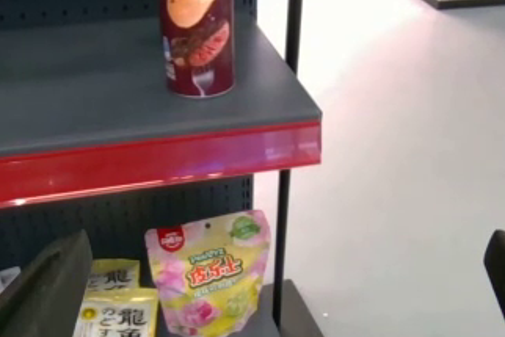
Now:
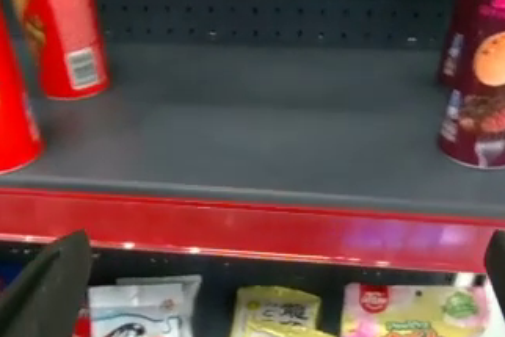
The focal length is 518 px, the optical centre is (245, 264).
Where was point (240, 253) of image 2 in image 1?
[11, 202]
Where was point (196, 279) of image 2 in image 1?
[15, 270]
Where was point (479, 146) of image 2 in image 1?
[194, 79]
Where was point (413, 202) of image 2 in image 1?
[146, 130]
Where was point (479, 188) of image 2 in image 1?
[199, 112]
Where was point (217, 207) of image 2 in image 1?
out of view
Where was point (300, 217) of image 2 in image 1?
[54, 159]
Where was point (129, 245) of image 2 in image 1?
out of view
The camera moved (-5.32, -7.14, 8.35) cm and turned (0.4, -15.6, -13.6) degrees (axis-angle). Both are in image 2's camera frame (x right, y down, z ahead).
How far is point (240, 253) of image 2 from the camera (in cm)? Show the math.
Match in image 1: (11, 202)
Lens distortion: small
Without the rotation = (11, 202) rotated by (-0.4, 15.6, 13.6) degrees = (183, 177)
Disparity in y = 177 - 253 = -76 px
Pixels from centre = 177 - 264 = -87 px
Depth = (focal length × move down - pixels from centre × move ahead) / disparity = (518 × (-7.14) - (-87) × 8.35) / (-76) = (-3698.52 - (-726.45)) / (-76) = -2972.07 / (-76) = 39.1 cm
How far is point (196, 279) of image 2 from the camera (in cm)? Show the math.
Match in image 1: (15, 270)
Lens distortion: small
Without the rotation = (15, 270) rotated by (-0.4, 15.6, 13.6) degrees = (172, 239)
Disparity in y = 239 - 279 = -40 px
Pixels from centre = 239 - 264 = -25 px
Depth = (focal length × move down - pixels from centre × move ahead) / disparity = (518 × (-7.14) - (-25) × 8.35) / (-40) = (-3698.52 - (-208.75)) / (-40) = -3489.77 / (-40) = 87.2 cm
